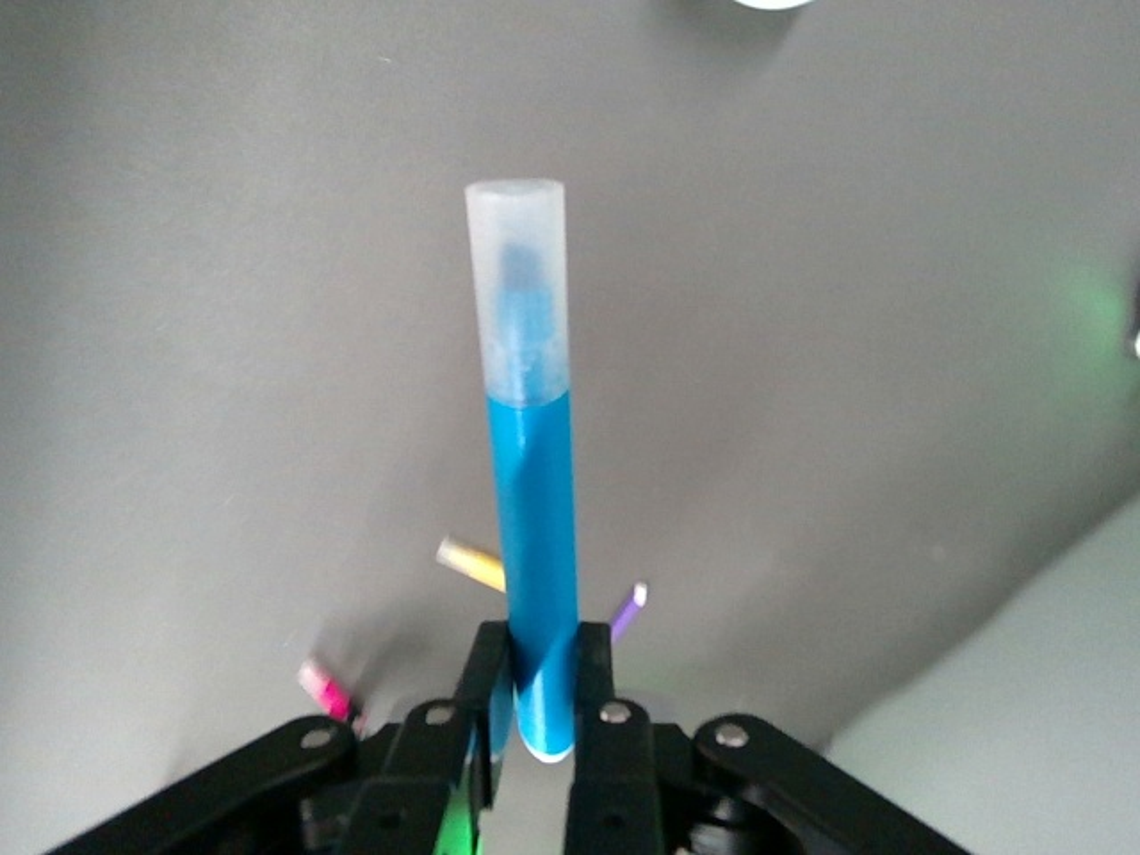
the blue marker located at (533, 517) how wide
1.5 centimeters
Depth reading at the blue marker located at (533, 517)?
13.2 centimeters
